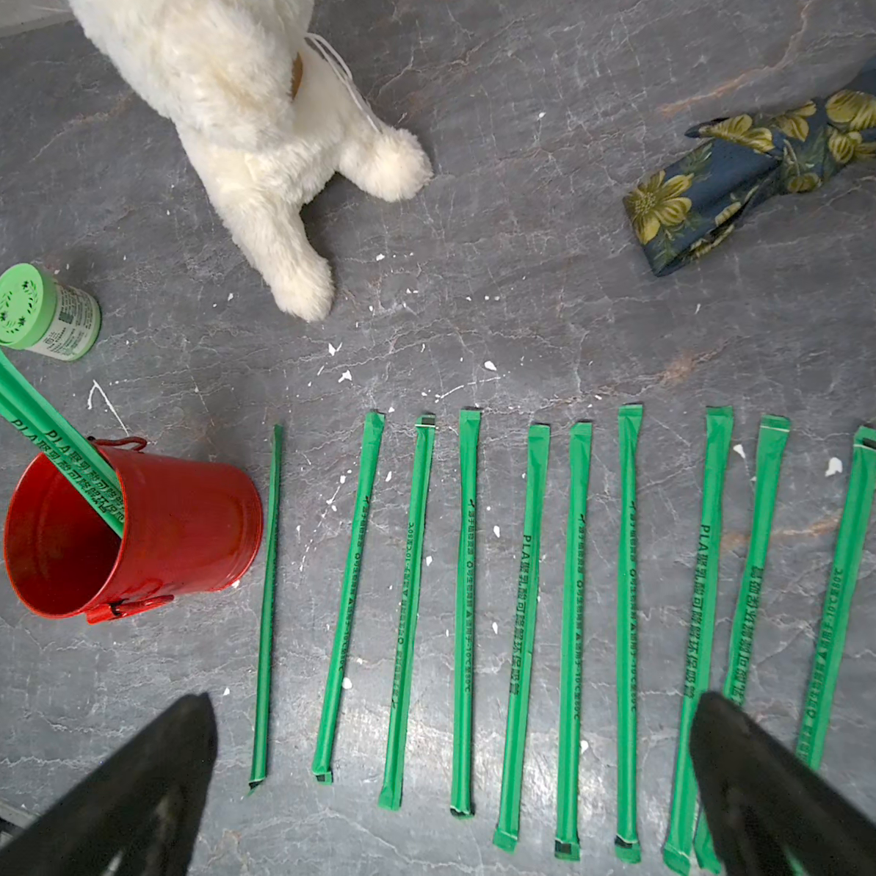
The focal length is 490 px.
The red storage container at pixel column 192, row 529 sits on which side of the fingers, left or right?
left
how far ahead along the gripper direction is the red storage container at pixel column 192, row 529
about 19.0 centimeters
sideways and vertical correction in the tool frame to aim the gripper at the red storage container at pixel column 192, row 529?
left by 17.1 centimeters; down by 10.0 centimeters
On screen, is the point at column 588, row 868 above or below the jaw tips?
below
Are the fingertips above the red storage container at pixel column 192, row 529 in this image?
no
